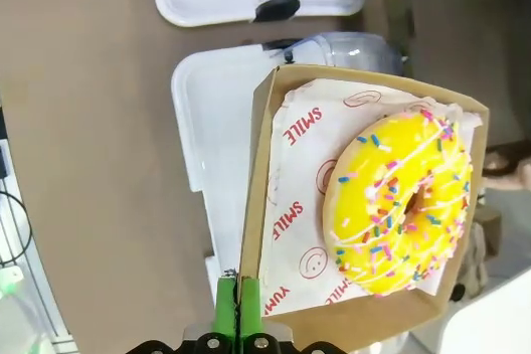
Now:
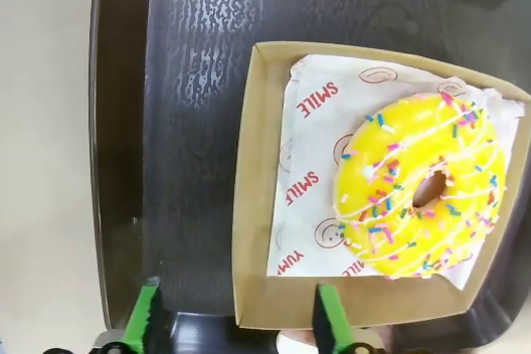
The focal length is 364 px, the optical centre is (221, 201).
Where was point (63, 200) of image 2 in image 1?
[135, 200]
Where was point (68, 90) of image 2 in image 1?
[122, 105]
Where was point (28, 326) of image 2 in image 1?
[117, 344]
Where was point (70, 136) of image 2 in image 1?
[132, 142]
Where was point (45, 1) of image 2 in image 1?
[85, 41]
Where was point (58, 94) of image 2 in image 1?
[114, 110]
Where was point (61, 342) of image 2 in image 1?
hidden
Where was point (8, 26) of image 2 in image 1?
[55, 67]
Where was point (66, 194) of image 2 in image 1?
[137, 194]
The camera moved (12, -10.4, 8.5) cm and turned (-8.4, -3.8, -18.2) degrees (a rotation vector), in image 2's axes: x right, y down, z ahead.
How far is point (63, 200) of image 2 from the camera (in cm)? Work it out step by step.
In image 1: (135, 200)
Lens distortion: too large to triangulate
Estimated depth ≈ 40.9 cm
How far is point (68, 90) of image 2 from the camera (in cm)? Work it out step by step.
In image 1: (122, 105)
Lens distortion: too large to triangulate
Estimated depth ≈ 35.8 cm
